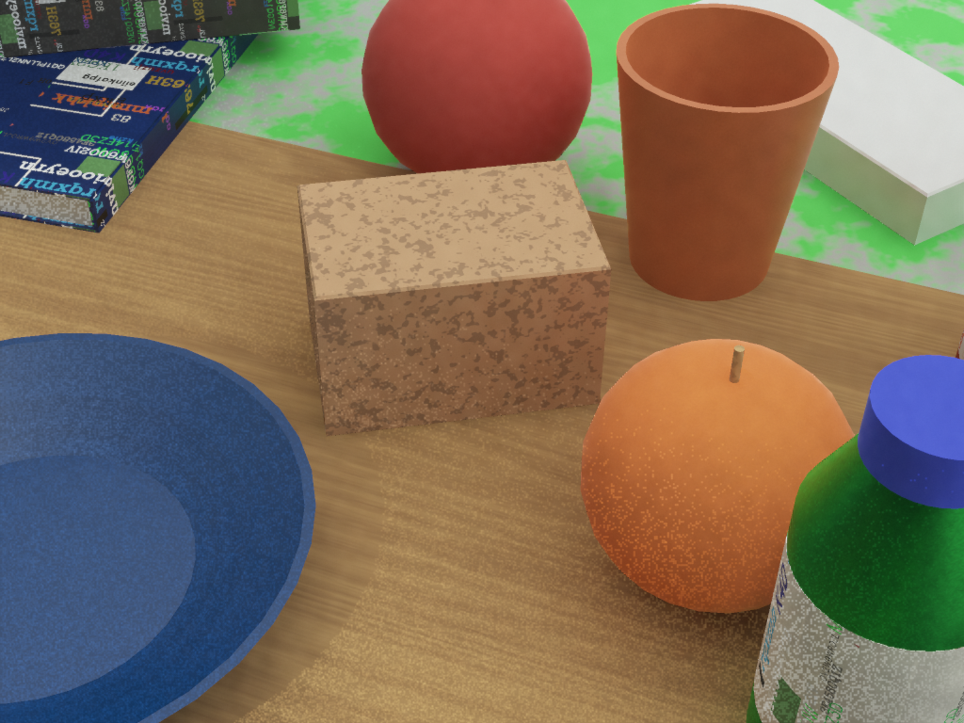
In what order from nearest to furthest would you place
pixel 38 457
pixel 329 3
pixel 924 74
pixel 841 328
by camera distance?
pixel 38 457 → pixel 841 328 → pixel 924 74 → pixel 329 3

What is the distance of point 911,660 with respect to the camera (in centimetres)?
28.4

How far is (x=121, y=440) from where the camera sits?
410 mm

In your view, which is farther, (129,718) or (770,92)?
(770,92)

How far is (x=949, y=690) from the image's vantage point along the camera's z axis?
0.962ft

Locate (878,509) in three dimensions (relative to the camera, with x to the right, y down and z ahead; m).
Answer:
(0.078, 0.029, 0.275)

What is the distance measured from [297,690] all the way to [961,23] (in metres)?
0.446

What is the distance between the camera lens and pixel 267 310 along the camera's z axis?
46.7cm

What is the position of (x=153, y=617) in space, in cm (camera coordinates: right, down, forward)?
(-8.5, 6.7, 36.5)

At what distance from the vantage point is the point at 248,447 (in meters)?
0.395

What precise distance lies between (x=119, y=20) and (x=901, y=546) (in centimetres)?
40.7

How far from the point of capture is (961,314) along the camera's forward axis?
18.46 inches

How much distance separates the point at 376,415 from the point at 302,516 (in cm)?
5.9

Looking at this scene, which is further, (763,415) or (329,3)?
(329,3)

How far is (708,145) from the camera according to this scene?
0.423m

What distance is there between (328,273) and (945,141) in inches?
9.80

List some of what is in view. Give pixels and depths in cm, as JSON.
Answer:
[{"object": "box", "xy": [453, 296], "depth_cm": 39.5}]

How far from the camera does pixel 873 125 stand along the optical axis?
20.45 inches
